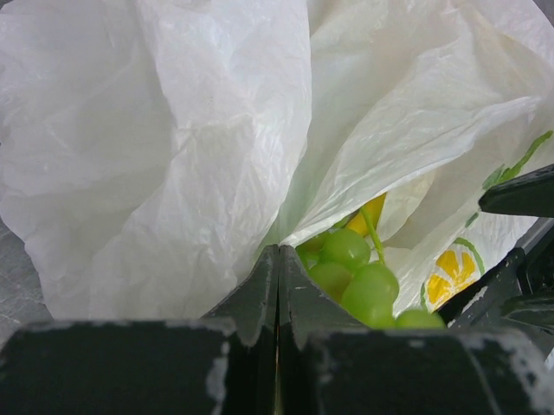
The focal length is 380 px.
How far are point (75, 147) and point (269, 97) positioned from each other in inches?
3.36

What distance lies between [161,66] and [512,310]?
146 mm

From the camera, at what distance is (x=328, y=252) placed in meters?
0.162

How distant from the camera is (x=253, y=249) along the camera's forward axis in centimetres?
11.6

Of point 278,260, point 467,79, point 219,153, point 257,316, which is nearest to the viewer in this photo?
point 257,316

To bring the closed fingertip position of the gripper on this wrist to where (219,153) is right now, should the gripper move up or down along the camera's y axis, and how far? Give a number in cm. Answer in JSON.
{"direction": "up", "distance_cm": 3.4}

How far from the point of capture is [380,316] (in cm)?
14.5

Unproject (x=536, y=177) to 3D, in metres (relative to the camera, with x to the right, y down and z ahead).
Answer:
(0.106, -0.012, 0.149)

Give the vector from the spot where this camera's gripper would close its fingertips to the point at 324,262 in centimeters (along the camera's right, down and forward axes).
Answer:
(1.9, 0.5, 1.1)

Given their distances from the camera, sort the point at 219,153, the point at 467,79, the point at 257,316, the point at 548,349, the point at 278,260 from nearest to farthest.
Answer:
the point at 257,316 < the point at 219,153 < the point at 278,260 < the point at 467,79 < the point at 548,349

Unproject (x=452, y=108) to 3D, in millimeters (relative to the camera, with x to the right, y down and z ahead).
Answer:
(77, -44, 163)

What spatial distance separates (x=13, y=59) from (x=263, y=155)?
11.5 cm

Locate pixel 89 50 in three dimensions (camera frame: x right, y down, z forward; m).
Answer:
(-0.073, -0.061, 0.146)

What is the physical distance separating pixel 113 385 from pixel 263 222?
0.085 metres

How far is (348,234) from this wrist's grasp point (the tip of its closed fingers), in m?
0.037

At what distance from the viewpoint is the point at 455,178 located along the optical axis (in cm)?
20.4

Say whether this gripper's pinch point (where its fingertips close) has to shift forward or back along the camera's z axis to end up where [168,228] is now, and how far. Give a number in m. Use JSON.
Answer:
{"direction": "back", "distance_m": 0.038}

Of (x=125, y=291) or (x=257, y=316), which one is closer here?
(x=257, y=316)

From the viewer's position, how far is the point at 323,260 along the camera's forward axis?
16.1cm

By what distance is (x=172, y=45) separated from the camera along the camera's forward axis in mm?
99

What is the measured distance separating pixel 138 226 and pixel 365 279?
0.090 m

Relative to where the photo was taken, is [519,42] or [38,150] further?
[519,42]

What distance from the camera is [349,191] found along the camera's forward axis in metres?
0.144

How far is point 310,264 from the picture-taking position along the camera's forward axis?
162mm

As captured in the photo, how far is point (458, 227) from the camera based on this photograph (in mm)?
206

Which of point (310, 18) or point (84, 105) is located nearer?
point (84, 105)

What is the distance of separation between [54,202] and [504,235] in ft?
0.814
